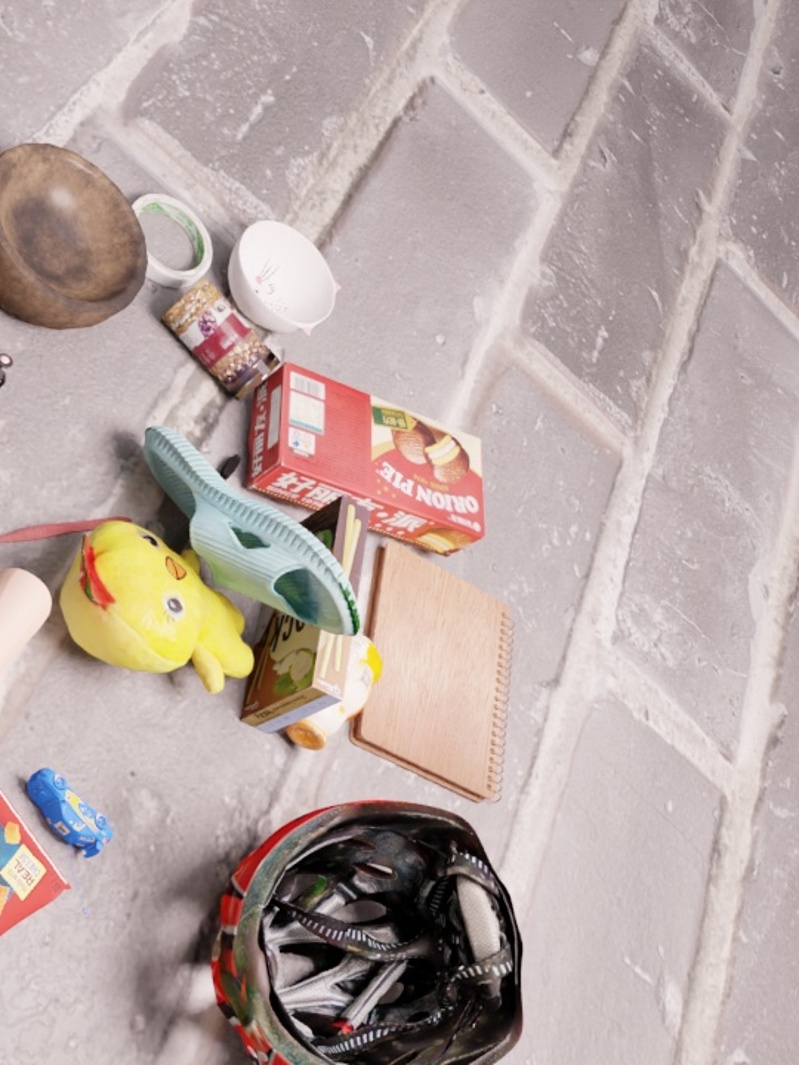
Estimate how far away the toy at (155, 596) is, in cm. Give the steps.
Edge pixels: (66, 575), (253, 662)
Physical span: about 16.5 cm
Apparent span = sqrt((253 - 66)^2 + (662 - 575)^2) = 206 px
Focal length: about 1360 px
Distance from the camera = focal length * physical span / apparent span = 1360 * 16.5 / 206 = 108.9 cm
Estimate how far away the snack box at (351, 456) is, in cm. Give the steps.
Edge pixels: (249, 420), (483, 499)
Physical span: about 23.3 cm
Apparent span = sqrt((483 - 249)^2 + (499 - 420)^2) = 247 px
Distance from the camera = focal length * physical span / apparent span = 1360 * 23.3 / 247 = 128.3 cm
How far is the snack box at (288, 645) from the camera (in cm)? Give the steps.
Edge pixels: (337, 499), (286, 727)
Physical span: about 19.9 cm
Apparent span = sqrt((337 - 286)^2 + (727 - 499)^2) = 234 px
Distance from the camera = focal length * physical span / apparent span = 1360 * 19.9 / 234 = 115.7 cm
